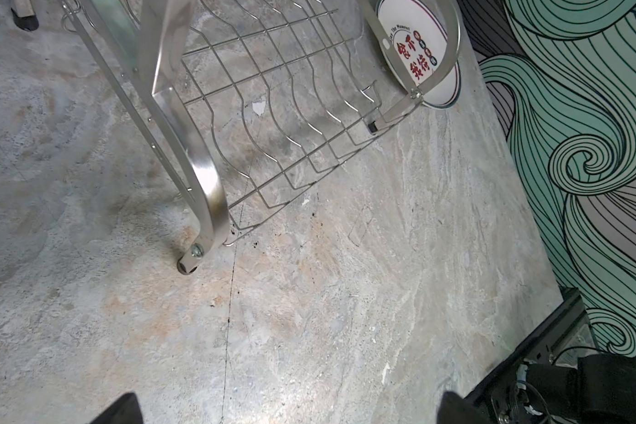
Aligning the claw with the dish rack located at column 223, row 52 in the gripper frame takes 6.8 centimetres to the left and 9.8 centimetres up.
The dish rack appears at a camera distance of 33.9 centimetres.
